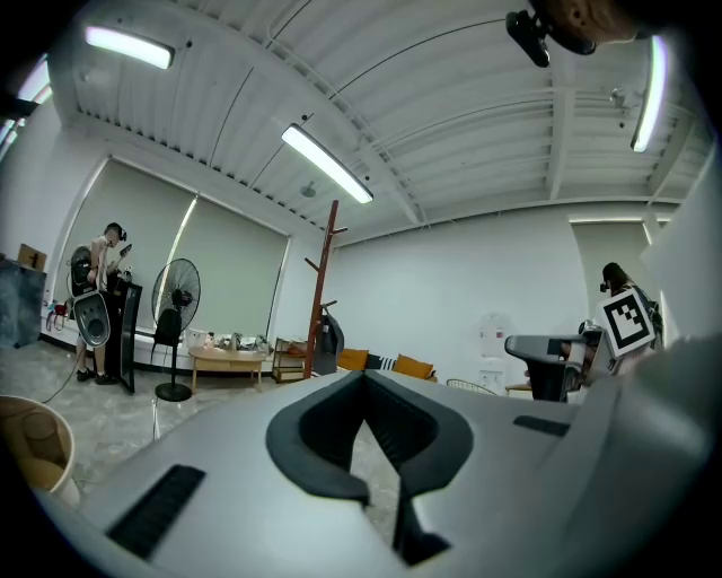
(1) Between point <389, 241> and the stand at <320, 287>, how far is it in meters?
Solution: 2.39 m
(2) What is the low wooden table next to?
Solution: It is next to the black standing fan, in front of the window blinds.
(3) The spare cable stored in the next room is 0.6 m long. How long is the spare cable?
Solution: 0.6 m
(4) Quick one: depth of the stand at <320, 287> in meters?
Solution: 0.77 m
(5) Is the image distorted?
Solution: Yes, by a wide fisheye lens.
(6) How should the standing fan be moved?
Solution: Hold it by its pole and keep it upright, keeping fingers away from the blades.
(7) Estimate the camera's range to point <410, 316>. In meters, please.
Solution: 2.32 m
